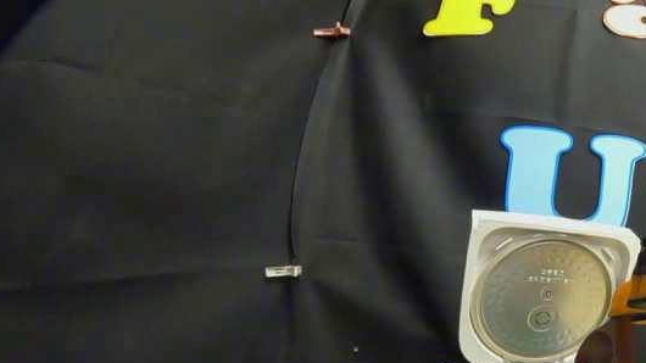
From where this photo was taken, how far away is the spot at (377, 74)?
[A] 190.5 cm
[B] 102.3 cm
B

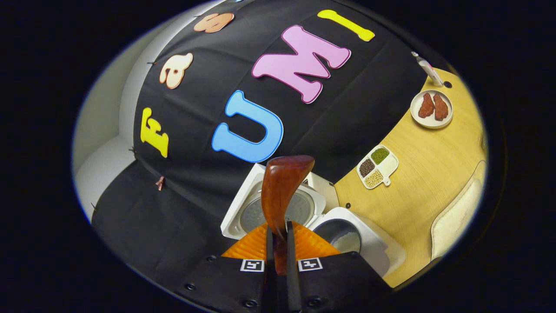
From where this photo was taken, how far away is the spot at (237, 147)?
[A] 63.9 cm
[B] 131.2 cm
A

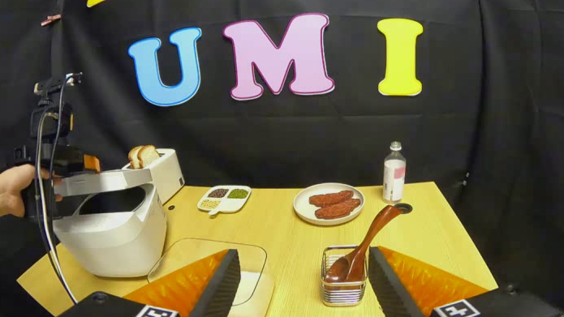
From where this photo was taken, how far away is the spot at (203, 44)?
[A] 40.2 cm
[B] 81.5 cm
B

